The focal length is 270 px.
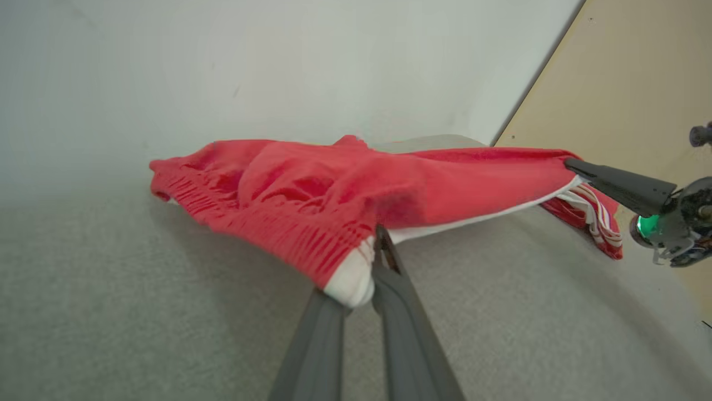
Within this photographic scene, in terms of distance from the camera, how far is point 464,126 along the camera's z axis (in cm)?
83.7

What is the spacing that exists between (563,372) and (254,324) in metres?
0.186

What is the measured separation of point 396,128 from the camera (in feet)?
2.116

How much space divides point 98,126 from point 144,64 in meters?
0.088

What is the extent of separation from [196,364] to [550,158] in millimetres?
323

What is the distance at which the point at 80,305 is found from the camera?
0.420 ft

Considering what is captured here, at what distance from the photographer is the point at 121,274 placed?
14.6 cm

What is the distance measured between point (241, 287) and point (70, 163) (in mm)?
310

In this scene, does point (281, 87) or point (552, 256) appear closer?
point (552, 256)

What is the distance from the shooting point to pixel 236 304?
0.146 meters

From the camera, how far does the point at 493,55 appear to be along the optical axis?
2.318ft

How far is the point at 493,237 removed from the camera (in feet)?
0.861

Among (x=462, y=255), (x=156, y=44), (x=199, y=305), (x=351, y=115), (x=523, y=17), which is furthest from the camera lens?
(x=523, y=17)

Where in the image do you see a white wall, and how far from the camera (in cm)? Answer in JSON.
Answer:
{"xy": [277, 67], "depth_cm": 38.9}

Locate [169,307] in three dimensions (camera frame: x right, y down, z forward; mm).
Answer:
(-93, 59, 137)

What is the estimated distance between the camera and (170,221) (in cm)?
18.7

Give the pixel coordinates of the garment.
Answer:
(311, 189)

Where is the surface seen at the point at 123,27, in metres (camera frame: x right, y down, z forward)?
(-0.229, -0.163, 0.264)

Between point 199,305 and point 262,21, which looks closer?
point 199,305
